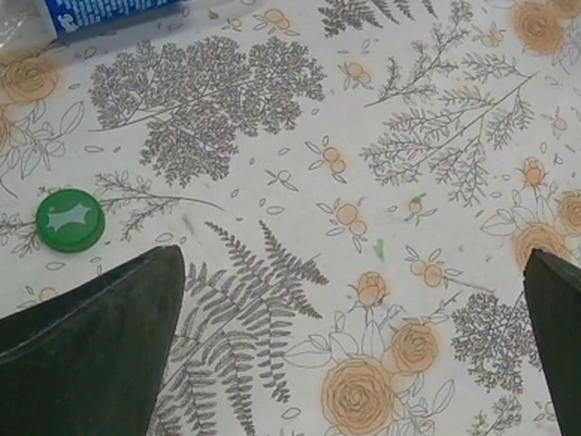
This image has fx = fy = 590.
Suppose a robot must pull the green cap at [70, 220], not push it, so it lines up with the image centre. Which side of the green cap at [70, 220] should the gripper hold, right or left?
Right.
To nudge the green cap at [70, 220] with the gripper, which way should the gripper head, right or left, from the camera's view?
Left.
